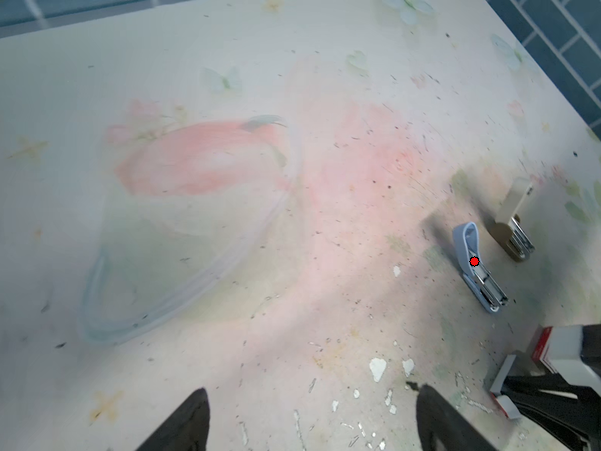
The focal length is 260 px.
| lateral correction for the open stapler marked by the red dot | Right |
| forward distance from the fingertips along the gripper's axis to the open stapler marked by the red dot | 8.1 inches |
